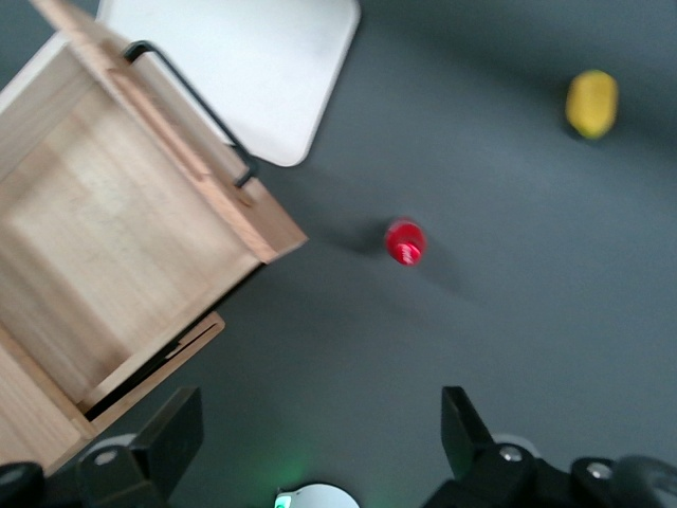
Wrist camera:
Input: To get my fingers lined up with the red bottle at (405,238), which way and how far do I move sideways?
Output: 82 millimeters to the right
